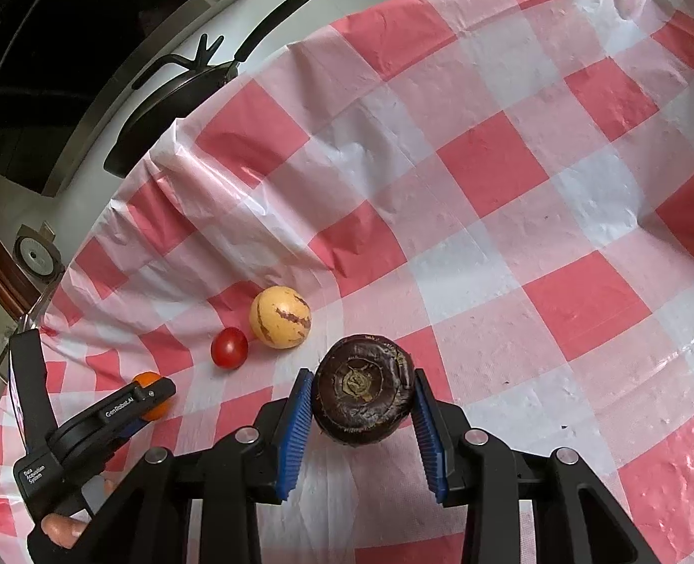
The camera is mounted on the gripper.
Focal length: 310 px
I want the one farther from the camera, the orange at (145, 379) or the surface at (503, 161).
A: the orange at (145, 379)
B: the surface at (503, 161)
A: the orange at (145, 379)

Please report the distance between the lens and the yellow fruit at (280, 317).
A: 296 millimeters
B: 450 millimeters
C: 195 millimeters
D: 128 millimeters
C: 195 millimeters

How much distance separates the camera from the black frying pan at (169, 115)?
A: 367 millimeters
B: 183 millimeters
A: 367 millimeters

